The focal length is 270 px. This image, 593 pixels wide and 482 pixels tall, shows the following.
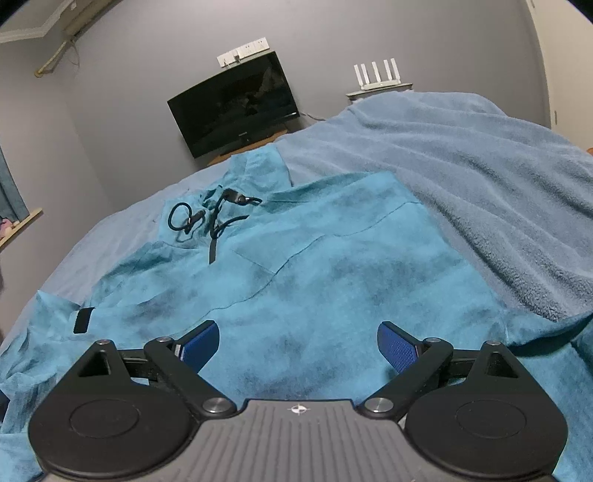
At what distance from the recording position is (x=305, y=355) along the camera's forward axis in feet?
0.737

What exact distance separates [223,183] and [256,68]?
127.8 cm

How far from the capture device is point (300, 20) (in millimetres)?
1302

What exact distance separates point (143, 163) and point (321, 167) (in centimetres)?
190.7

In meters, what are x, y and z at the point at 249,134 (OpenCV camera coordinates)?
(-0.307, -0.763, 1.615)

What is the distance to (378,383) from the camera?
0.573 feet

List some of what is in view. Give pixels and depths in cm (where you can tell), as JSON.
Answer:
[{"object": "bunched blue fleece blanket", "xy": [482, 185], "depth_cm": 29.9}, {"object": "black monitor", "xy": [234, 104], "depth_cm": 149.7}, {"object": "white router", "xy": [379, 83], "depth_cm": 145.4}, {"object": "large teal hooded garment", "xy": [315, 267]}]

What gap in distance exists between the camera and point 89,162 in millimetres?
1817

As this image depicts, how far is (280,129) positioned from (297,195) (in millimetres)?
1398

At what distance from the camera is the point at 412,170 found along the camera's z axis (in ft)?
1.324

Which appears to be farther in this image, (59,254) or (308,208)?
(59,254)

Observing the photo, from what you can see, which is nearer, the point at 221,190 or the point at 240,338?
the point at 240,338

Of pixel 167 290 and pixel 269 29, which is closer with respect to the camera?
pixel 167 290

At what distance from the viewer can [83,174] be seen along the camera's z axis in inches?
69.04

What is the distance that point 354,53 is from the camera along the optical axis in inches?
55.33

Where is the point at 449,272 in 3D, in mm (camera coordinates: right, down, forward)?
(130, 15, 215)

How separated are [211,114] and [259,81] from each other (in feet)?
1.204

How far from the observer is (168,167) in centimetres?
188.9
